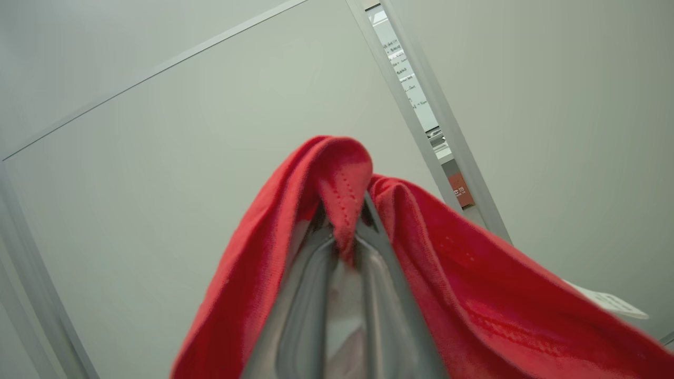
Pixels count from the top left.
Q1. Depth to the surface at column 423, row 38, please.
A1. ~23.8 inches

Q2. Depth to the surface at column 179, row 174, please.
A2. ~24.5 inches

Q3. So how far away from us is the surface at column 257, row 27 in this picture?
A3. ~24.5 inches

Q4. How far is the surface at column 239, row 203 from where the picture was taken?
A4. ~24.2 inches

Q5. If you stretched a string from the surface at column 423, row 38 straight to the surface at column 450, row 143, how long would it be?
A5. ~10.2 inches

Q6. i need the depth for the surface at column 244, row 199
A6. ~24.1 inches

